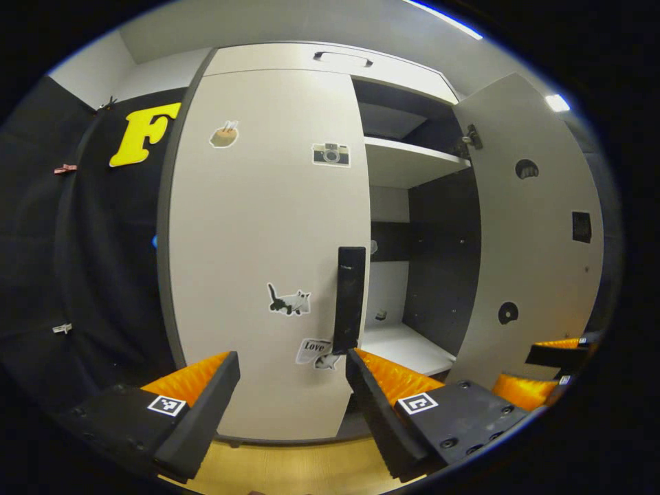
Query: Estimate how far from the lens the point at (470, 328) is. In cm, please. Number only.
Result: 32.0
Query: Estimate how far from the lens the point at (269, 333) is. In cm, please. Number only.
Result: 24.6
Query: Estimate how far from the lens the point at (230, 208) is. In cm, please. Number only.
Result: 23.1
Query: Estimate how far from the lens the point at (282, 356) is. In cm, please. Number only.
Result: 25.1
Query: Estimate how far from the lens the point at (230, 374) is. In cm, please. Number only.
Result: 10.9
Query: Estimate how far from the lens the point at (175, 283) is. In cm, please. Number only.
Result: 22.0
